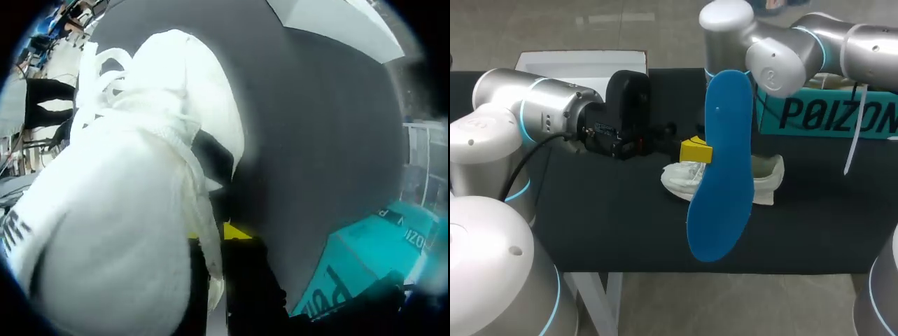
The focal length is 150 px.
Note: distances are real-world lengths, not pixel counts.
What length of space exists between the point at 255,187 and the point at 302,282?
0.228m

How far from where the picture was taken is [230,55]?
0.133 metres

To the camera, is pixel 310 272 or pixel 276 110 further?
pixel 310 272

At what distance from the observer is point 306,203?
0.157 metres

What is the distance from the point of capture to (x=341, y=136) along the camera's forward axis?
14.1cm

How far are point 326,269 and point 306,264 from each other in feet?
0.125

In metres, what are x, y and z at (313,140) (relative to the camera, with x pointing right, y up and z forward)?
(0.109, 0.033, 0.145)

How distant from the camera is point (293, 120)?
5.62 inches

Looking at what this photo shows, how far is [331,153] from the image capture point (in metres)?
0.145

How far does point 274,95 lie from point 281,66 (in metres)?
0.042

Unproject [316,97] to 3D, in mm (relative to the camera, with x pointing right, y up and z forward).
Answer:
(117, 86, 136)

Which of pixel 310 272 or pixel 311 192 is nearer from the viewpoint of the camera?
pixel 311 192

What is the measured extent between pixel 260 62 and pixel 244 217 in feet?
0.596

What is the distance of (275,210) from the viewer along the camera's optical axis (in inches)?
6.32

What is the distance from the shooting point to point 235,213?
0.533ft

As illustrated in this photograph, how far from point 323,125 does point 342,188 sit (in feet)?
0.303

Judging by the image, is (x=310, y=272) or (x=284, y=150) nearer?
(x=284, y=150)

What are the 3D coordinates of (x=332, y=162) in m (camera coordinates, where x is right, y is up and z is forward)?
(0.143, 0.009, 0.147)

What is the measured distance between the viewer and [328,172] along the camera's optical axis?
149mm

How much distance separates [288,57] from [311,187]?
0.535 feet

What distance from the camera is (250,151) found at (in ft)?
0.495
